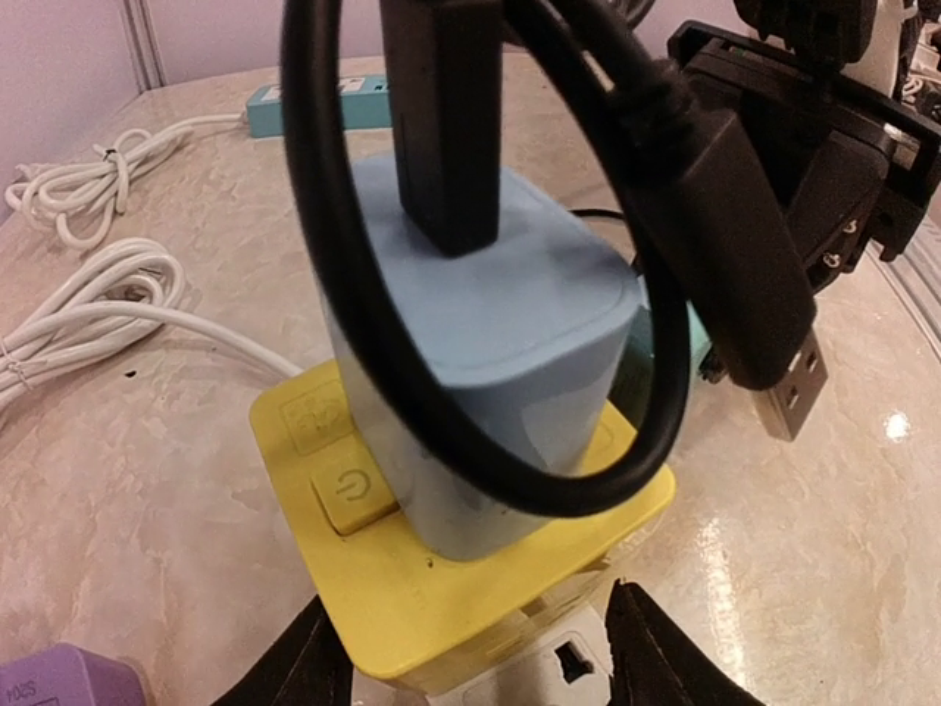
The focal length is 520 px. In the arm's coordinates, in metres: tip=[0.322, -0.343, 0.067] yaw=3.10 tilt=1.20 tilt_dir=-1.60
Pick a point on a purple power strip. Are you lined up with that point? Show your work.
Purple power strip: pixel (103, 683)
Going straight down, the gripper lands at: (478, 611)
Offset right in the picture ≈ -0.111 m
Offset up in the picture ≈ -0.027 m
Picture right, in the arm's axes = (cos(yaw), sin(yaw)) = (cos(3.10), sin(3.10)) = (-0.999, 0.042)
Picture up, in the arm's axes = (-sin(yaw), cos(yaw)) = (-0.042, -0.999)
Move = offset right × picture right + offset up × picture up = -0.111 × (-0.999, 0.042) + (-0.027) × (-0.042, -0.999) = (0.112, 0.022) m
Target = tip + move = (0.322, -0.343) + (0.112, 0.022) = (0.434, -0.321) m
Distance to move = √(0.112² + 0.022²) = 0.114 m
Lined up (within 0.02 m)? 0.114 ≥ 0.02, so no
